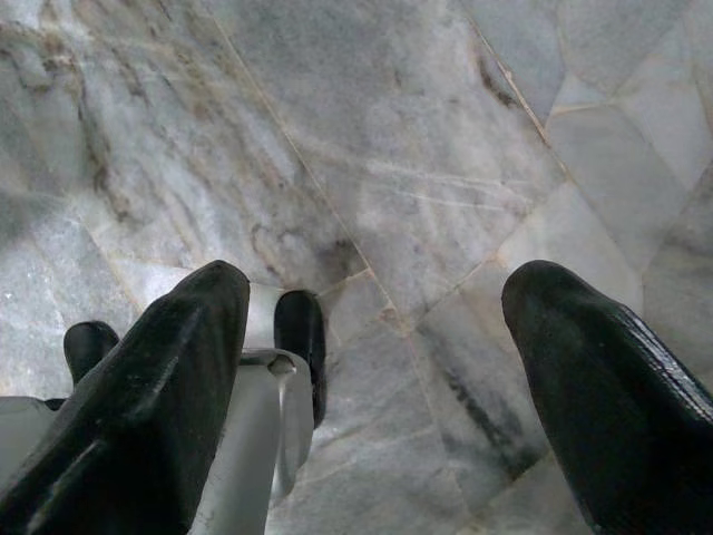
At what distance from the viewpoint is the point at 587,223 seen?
2.256 ft

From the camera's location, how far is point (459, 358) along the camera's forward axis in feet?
2.213

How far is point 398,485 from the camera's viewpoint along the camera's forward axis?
683 millimetres

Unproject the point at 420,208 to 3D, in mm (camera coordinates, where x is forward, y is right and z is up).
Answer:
(666, 96, 77)

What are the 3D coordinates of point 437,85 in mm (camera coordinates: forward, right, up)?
(666, 121, 259)

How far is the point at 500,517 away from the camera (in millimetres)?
689

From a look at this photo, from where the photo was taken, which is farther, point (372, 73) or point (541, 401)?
point (372, 73)

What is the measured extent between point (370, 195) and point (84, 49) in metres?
0.465

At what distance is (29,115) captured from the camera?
654 millimetres

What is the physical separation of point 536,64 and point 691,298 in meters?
0.434

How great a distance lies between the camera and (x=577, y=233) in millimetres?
687

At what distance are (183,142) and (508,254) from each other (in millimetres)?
507

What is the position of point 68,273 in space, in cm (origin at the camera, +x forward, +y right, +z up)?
(64.8, -41.1, -1.8)

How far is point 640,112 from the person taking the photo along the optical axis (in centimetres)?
68.4

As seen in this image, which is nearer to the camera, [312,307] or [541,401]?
[541,401]

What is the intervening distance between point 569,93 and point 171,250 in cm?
63.5

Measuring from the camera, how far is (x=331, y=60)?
66.0 centimetres

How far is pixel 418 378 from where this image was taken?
673 millimetres

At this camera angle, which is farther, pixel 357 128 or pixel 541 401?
pixel 357 128

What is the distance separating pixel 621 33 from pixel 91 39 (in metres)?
0.784

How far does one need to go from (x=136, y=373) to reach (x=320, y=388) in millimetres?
634
